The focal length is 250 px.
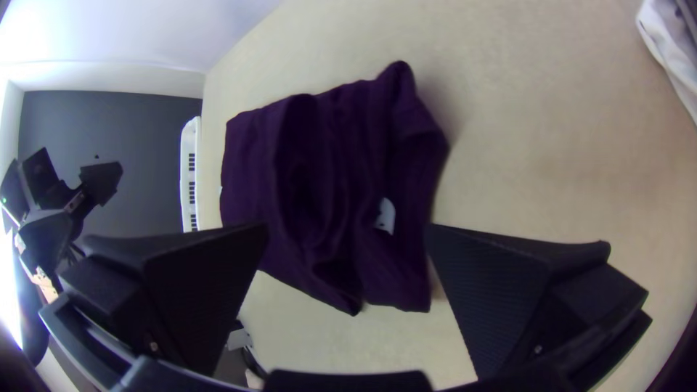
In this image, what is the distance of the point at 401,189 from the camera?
0.18 metres

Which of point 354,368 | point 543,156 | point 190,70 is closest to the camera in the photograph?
point 543,156

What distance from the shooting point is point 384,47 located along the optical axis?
20.4 centimetres

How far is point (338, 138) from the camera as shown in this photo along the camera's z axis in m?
0.19

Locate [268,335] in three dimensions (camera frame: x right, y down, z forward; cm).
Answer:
(-15.3, 31.9, 37.6)

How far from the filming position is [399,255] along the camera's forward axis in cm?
17.7

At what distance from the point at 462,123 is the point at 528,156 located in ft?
0.17

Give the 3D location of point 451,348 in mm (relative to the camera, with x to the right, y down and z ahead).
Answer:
(85, 152, 153)

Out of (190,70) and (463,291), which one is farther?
(190,70)

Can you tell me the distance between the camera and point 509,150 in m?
0.14

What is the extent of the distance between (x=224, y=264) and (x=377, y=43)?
0.699 feet

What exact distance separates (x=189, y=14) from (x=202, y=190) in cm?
50.0

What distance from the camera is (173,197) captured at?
132.4 centimetres

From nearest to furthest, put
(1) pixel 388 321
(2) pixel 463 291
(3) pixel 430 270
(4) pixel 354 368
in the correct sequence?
(2) pixel 463 291
(3) pixel 430 270
(1) pixel 388 321
(4) pixel 354 368

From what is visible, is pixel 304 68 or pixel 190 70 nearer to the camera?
pixel 304 68

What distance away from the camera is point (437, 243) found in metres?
0.09

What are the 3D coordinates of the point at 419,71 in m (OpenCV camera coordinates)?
(0.056, -0.075, 0.182)

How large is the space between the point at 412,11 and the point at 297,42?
0.562 feet

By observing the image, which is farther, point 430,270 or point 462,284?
point 430,270

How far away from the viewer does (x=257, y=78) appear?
0.37 metres

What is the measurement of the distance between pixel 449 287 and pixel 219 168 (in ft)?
1.73

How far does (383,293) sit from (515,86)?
17.8cm

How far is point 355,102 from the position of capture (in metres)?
0.18
